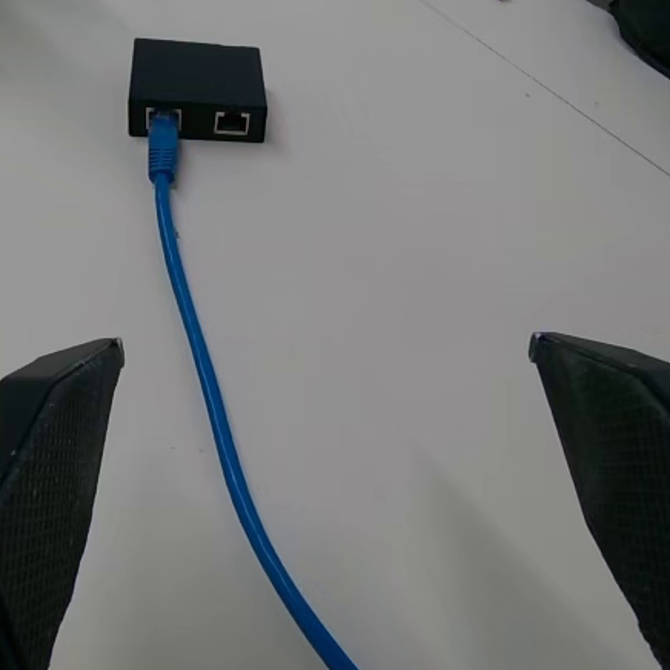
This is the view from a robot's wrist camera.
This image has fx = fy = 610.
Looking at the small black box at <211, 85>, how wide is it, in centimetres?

5.4

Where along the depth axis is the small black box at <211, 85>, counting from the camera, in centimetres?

24.7

